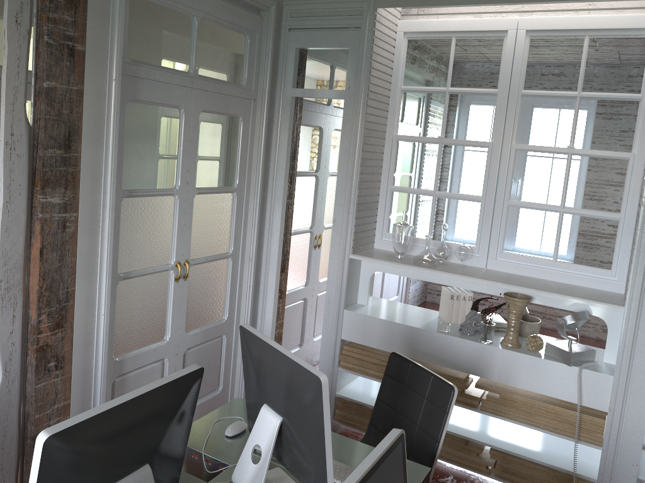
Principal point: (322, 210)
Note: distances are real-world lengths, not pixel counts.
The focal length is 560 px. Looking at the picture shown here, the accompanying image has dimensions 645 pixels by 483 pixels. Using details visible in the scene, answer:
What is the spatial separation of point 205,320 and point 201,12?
5.80 feet

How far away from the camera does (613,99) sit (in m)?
2.98

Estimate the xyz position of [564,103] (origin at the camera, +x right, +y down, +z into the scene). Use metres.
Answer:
(1.34, -0.59, 3.09)

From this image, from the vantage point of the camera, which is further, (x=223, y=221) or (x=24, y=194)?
(x=223, y=221)

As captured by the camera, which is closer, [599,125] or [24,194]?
[24,194]

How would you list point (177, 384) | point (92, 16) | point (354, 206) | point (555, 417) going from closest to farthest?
1. point (177, 384)
2. point (92, 16)
3. point (555, 417)
4. point (354, 206)

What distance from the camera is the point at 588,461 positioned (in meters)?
2.97

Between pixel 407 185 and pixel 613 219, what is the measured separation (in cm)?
118

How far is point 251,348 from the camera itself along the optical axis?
1.83 metres

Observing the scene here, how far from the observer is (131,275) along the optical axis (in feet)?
9.13

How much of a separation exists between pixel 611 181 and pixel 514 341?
1008mm

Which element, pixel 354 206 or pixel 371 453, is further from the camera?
pixel 354 206

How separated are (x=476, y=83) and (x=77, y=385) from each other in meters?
2.68

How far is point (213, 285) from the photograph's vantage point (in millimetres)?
3389

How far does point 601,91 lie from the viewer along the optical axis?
3.00 meters

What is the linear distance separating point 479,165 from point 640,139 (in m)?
0.85

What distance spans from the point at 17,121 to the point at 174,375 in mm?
1322

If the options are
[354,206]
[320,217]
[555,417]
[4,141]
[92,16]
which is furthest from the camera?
[320,217]

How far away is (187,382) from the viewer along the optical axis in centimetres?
147

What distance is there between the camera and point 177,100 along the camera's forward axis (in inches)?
114

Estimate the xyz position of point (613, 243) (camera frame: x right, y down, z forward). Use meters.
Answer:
(1.57, 0.18, 3.02)

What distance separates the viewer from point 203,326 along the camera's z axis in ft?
11.0

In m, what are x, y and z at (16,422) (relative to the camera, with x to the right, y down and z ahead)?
(-1.28, 0.89, 2.34)
